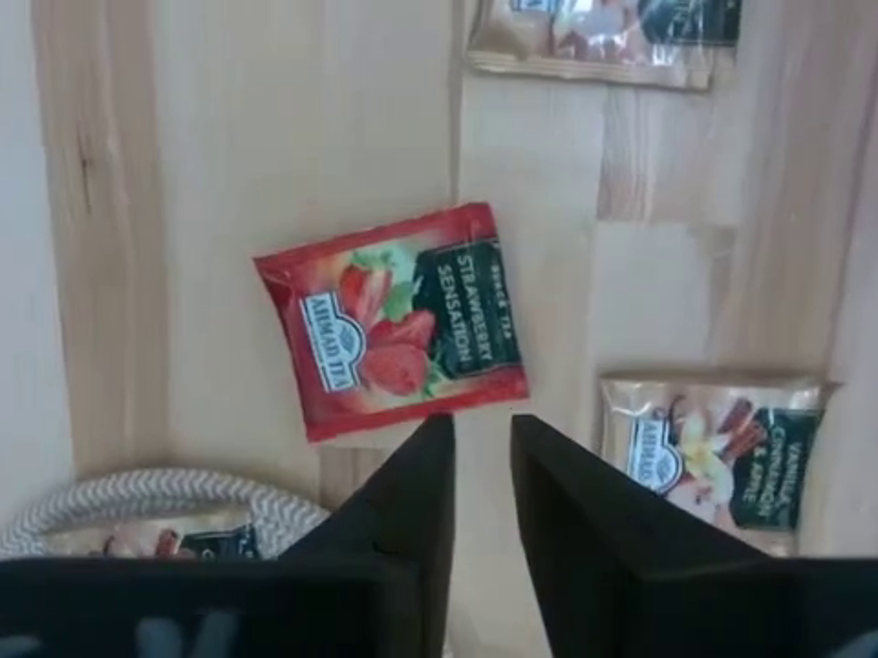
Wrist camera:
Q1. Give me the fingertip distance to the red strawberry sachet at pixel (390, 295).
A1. 9.0 centimeters

